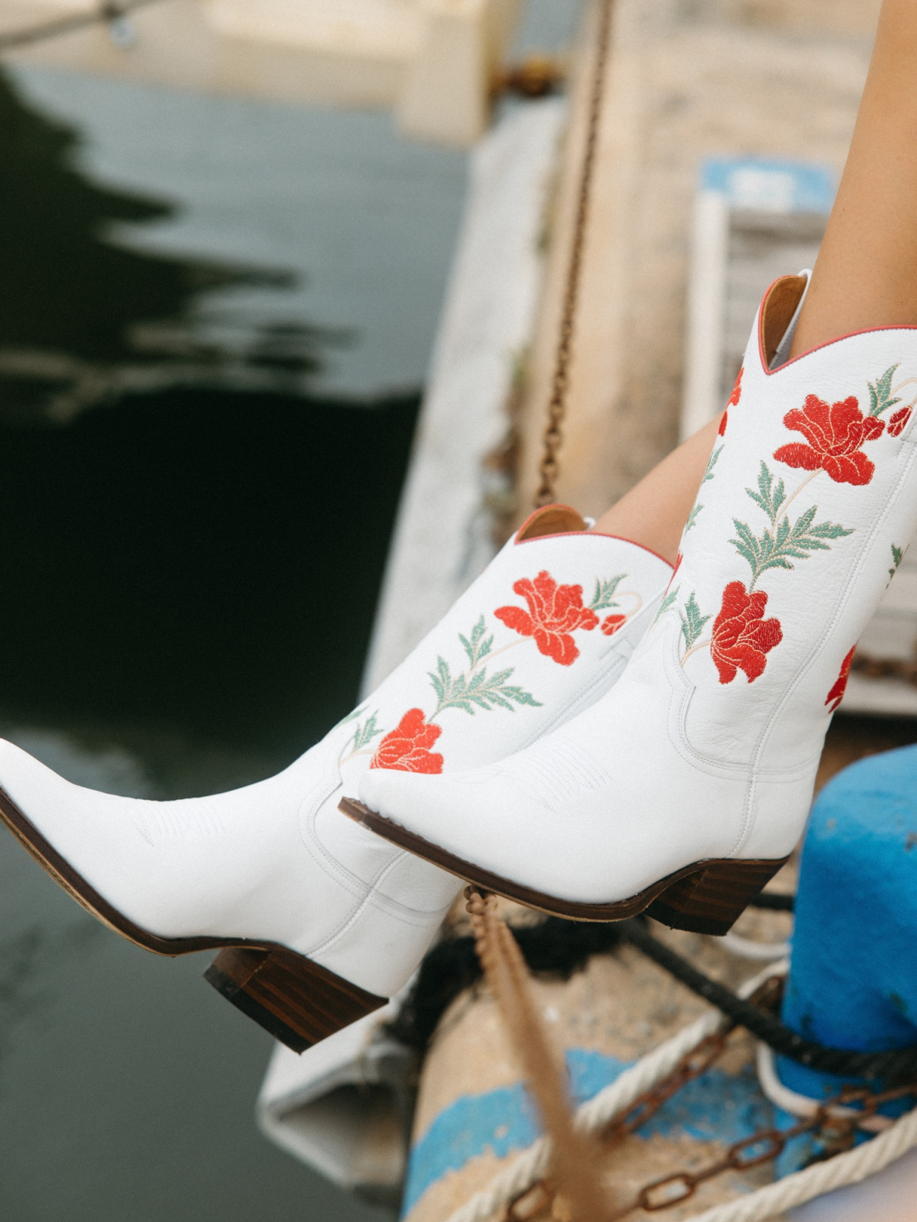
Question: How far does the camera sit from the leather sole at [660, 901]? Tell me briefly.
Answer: Depth: 1.015 m.

